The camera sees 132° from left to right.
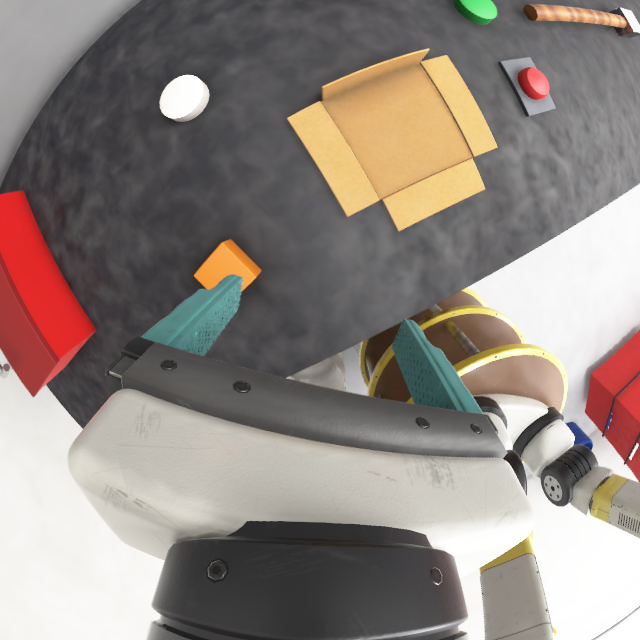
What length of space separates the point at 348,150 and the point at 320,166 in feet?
0.14

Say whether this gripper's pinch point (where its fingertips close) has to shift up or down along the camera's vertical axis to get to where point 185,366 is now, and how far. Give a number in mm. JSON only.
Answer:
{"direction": "down", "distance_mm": 17}

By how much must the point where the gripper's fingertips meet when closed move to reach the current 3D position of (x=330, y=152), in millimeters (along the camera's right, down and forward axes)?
(13, -212, 128)

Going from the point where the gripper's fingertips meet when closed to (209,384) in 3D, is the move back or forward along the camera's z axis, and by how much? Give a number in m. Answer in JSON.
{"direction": "back", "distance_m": 0.122}

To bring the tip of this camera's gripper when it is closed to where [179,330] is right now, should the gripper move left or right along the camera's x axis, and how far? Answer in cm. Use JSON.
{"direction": "left", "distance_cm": 5.5}

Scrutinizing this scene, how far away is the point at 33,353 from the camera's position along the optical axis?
312 millimetres

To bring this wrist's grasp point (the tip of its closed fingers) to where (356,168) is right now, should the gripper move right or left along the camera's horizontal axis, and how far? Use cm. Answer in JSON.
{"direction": "right", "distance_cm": 4.7}

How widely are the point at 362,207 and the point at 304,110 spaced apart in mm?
155

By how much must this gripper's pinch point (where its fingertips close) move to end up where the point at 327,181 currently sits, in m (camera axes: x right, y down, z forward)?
(0.009, -0.176, 0.145)

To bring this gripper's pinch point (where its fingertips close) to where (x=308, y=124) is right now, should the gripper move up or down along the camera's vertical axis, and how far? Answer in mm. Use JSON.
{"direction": "up", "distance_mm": 248}

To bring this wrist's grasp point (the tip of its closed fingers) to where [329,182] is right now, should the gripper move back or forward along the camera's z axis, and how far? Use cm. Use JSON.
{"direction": "forward", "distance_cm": 14.5}

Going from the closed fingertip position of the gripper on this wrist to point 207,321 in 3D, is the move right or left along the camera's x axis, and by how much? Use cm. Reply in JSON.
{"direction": "left", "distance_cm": 5.3}

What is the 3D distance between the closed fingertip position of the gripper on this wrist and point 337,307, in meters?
0.23

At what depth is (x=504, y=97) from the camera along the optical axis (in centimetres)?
26.0

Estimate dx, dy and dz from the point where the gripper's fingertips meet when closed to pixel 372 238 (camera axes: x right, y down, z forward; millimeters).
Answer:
(72, -108, 181)

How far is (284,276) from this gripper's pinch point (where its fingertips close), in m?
0.22

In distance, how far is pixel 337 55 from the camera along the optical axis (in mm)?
255

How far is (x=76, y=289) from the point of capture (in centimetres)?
40.0

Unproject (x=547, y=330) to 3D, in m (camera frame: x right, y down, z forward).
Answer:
(1.546, 0.071, 1.447)
